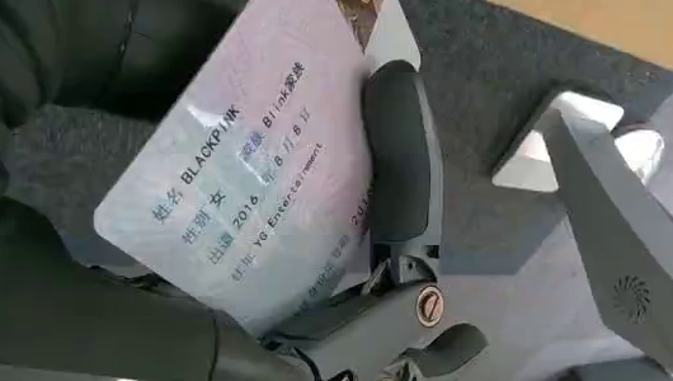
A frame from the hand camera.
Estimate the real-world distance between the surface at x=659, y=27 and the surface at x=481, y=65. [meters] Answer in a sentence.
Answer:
It's about 0.97m.
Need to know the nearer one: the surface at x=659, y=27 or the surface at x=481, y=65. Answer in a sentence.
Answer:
It looks like the surface at x=659, y=27 is nearer.
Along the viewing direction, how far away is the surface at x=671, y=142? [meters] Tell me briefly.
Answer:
Depth: 1.68m.
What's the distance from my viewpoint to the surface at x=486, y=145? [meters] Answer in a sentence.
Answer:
The camera is 1.40m from the surface at x=486, y=145.
